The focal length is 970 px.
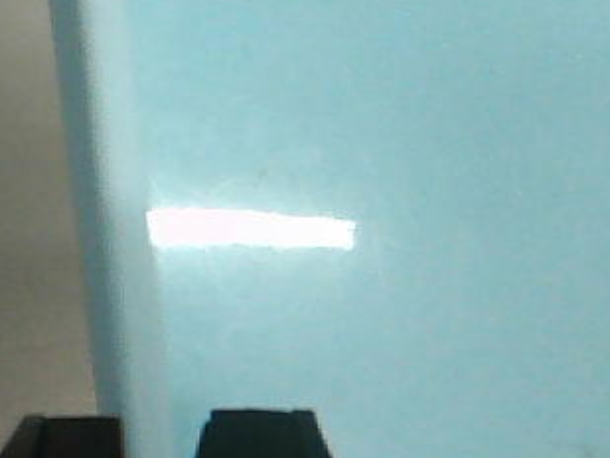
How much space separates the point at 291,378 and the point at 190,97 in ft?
0.170

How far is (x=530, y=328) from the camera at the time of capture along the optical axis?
0.577ft

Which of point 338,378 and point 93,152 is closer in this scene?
point 93,152

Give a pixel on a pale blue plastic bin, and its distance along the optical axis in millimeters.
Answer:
(431, 62), 188 millimeters

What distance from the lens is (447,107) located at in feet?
0.612

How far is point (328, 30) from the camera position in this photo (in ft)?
0.594

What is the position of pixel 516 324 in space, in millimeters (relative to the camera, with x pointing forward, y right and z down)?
(175, 35, 16)

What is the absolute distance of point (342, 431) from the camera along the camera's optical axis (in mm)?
159

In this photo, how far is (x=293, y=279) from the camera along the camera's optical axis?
6.50 inches

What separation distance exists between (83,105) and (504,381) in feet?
0.312

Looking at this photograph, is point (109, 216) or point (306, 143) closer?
point (109, 216)

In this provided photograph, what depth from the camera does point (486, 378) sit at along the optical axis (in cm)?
16.9

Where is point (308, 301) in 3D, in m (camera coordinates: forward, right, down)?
(0.164, 0.001, 0.012)

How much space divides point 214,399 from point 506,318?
52mm

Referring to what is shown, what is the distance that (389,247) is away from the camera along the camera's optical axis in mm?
172

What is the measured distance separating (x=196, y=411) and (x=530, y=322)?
0.195 ft

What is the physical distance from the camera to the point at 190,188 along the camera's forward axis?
0.540 ft
